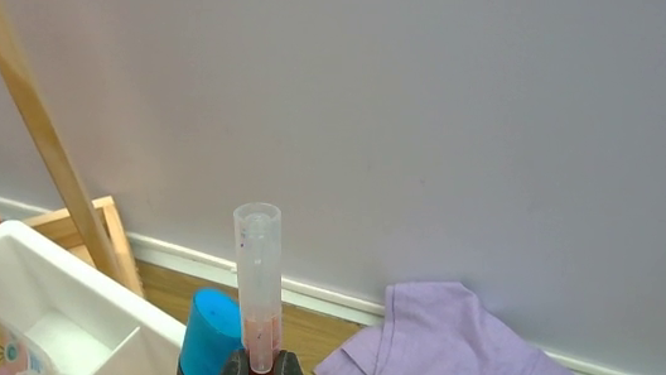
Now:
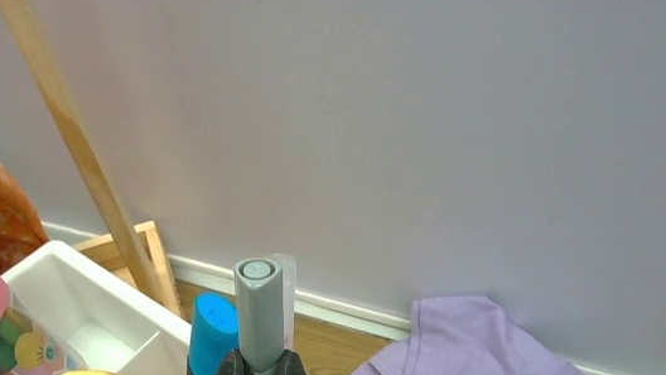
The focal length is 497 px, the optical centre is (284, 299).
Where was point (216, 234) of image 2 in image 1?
[180, 212]
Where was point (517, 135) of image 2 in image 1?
[506, 119]
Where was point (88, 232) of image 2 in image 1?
[38, 207]
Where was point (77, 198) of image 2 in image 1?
[25, 169]
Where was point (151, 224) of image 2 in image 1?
[110, 199]
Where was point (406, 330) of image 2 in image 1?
[379, 315]
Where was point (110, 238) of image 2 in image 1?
[66, 213]
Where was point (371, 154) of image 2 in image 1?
[352, 133]
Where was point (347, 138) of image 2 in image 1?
[328, 114]
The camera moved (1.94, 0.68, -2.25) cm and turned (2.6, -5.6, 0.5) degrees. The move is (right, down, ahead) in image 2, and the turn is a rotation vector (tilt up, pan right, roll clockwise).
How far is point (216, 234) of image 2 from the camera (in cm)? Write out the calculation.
Match in image 1: (180, 212)
Lens distortion: small
Without the rotation = (180, 212) rotated by (-2.6, 5.6, -0.5) degrees = (230, 237)
Shift in x = 230 − 216 = 14 px
Pixels from centre = 230 − 284 = -54 px
Depth = (focal length × move right − pixels from centre × move ahead) ÷ shift = (497 × 1.94 − (-54) × (-2.25)) ÷ 14 = (964.18 − 121.5) ÷ 14 = 842.68 ÷ 14 = 60.2 cm
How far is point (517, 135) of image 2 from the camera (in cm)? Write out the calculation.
Match in image 1: (506, 119)
Lens distortion: small
Without the rotation = (506, 119) rotated by (-2.6, 5.6, -0.5) degrees = (561, 134)
Shift in x = 561 − 517 = 44 px
Pixels from centre = 561 − 284 = 277 px
Depth = (focal length × move right − pixels from centre × move ahead) ÷ shift = (497 × 1.94 − 277 × (-2.25)) ÷ 44 = (964.18 − (-623.25)) ÷ 44 = 1587.43 ÷ 44 = 36.1 cm
